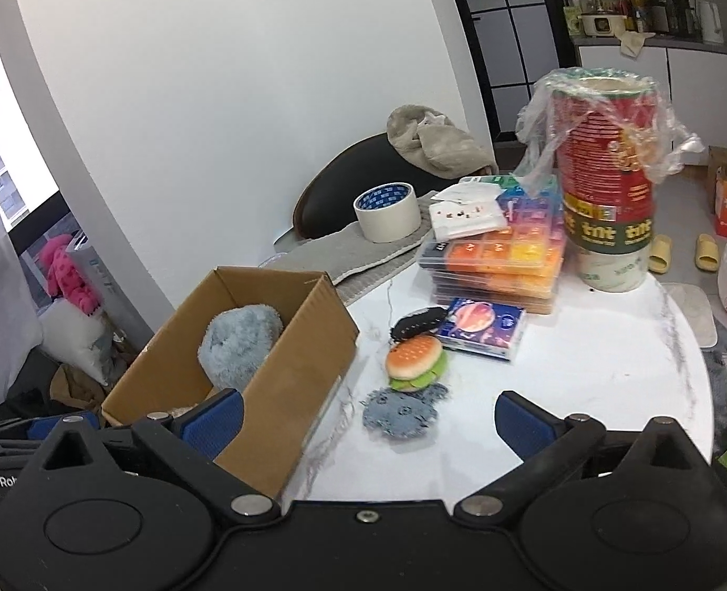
Distance of the surface at (429, 469) from the lens? Use a full sentence. Answer: Relative to the camera, the surface at (429, 469) sits at a depth of 272 mm.
What's the range from the camera to the surface at (516, 377)? Use a full sentence. Answer: From the viewpoint of this photo, the surface at (516, 377) is 309 mm away.
Which is nearer to us in this shot, the surface at (490, 455) or the surface at (76, 317)? Use a full sentence. Answer: Between the surface at (490, 455) and the surface at (76, 317), the one closer to the camera is the surface at (490, 455).
